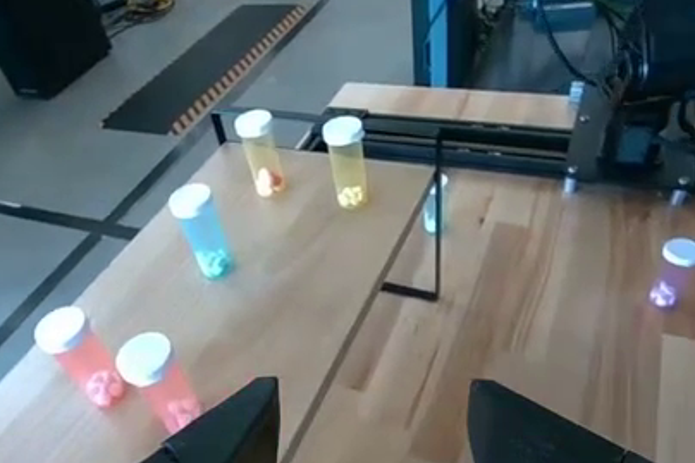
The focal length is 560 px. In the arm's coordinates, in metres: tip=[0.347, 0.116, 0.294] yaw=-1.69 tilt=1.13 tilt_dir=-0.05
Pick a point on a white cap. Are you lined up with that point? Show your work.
White cap: at (145, 355)
Spot straight below the gripper: below the image
Error right in the image ≈ -0.114 m
Error up in the image ≈ 0.103 m
Image right, in the arm's axes = (cos(yaw), sin(yaw)) = (cos(-1.69), sin(-1.69)) = (-0.119, -0.993)
Image up, in the arm's axes = (-sin(yaw), cos(yaw)) = (0.993, -0.119)
Move = error right * image right + error up * image up = -0.114 * (-0.119, -0.993) + 0.103 * (0.993, -0.119) = (0.116, 0.101) m
New position = tip + move = (0.347, 0.116) + (0.116, 0.101) = (0.463, 0.217) m
Distance to move = sqrt(0.116^2 + 0.101^2) = 0.154 m
Lined up (within 0.02 m)? 0.154 >= 0.02, so no
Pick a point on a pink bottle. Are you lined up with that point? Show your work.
Pink bottle: at (64, 336)
Spot straight below the gripper: below the image
Error right in the image ≈ -0.164 m
Error up in the image ≈ 0.123 m
Image right, in the arm's axes = (cos(yaw), sin(yaw)) = (cos(-1.69), sin(-1.69)) = (-0.119, -0.993)
Image up, in the arm's axes = (-sin(yaw), cos(yaw)) = (0.993, -0.119)
Move = error right * image right + error up * image up = -0.164 * (-0.119, -0.993) + 0.123 * (0.993, -0.119) = (0.142, 0.148) m
New position = tip + move = (0.347, 0.116) + (0.142, 0.148) = (0.489, 0.264) m
Distance to move = sqrt(0.142^2 + 0.148^2) = 0.205 m
Lined up (within 0.02 m)? 0.205 >= 0.02, so no
